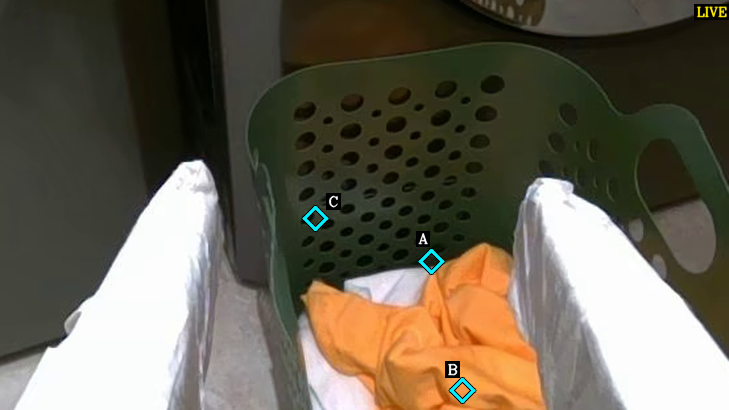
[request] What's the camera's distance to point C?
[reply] roughly 763 millimeters
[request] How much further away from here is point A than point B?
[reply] roughly 224 millimeters
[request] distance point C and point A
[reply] roughly 149 millimeters
